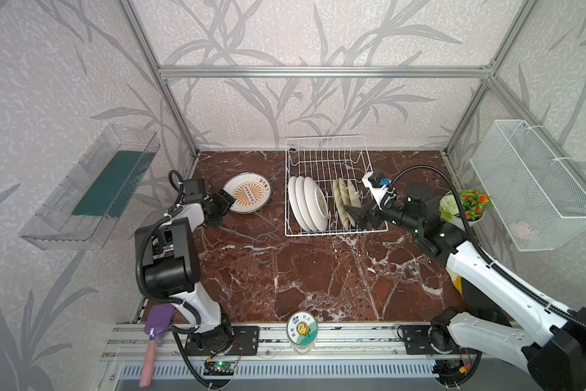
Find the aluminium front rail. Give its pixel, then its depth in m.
(117, 338), 0.765 m
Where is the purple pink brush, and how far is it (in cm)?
(161, 315), 79.9 cm
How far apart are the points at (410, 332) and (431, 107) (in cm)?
83.8
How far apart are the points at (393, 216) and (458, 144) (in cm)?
77.7
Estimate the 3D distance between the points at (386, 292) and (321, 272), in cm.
21.4
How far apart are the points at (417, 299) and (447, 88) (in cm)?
78.2
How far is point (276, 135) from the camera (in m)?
1.229
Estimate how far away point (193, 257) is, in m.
0.506
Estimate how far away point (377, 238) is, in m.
0.962
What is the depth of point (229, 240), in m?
0.955
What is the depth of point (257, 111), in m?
1.121
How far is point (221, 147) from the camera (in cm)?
127.5
